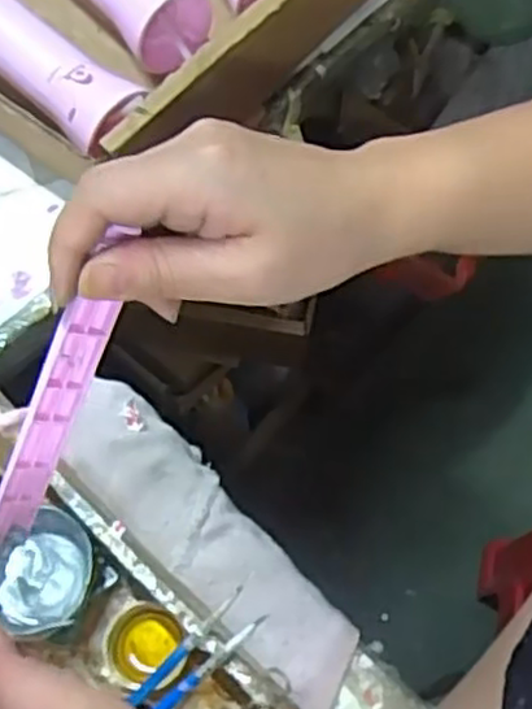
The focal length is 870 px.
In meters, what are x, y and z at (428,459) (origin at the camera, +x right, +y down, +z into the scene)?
(0.209, 0.133, 1.123)

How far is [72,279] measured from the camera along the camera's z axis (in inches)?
11.32

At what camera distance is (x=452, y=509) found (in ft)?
3.61

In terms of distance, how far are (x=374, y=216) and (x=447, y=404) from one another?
867 mm

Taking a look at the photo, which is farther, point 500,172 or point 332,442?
point 332,442

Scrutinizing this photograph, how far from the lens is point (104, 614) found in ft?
1.18

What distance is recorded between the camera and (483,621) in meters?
1.04

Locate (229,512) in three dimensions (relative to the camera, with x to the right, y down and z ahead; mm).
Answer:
(-16, 68, 380)

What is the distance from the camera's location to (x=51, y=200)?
1.493 ft

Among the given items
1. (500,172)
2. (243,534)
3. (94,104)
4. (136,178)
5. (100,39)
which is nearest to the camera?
(136,178)

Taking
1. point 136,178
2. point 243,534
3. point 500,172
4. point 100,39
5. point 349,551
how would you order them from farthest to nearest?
point 349,551 > point 100,39 > point 243,534 > point 500,172 > point 136,178

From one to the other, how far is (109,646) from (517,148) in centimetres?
25.1

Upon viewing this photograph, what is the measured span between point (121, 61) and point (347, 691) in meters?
0.35

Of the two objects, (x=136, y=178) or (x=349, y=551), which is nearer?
(x=136, y=178)

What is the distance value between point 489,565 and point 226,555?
0.75m

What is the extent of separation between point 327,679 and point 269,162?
0.668ft

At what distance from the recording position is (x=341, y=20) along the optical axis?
1.618ft

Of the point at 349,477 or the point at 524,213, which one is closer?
the point at 524,213

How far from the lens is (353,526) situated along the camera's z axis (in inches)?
42.63

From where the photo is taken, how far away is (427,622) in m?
1.03

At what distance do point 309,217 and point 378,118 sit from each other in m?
0.57

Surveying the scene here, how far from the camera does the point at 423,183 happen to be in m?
0.32

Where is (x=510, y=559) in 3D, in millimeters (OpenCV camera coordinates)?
(276, 230, 995)
